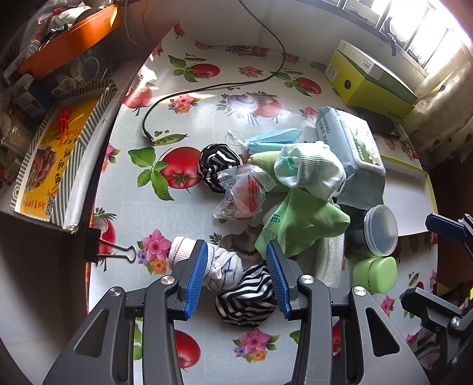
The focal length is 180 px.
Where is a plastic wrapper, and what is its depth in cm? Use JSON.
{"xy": [245, 183], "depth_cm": 19.9}
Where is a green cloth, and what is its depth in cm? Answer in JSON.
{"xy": [304, 218], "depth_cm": 17.2}
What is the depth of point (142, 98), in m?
0.27
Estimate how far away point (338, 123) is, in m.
0.23
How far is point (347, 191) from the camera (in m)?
0.22
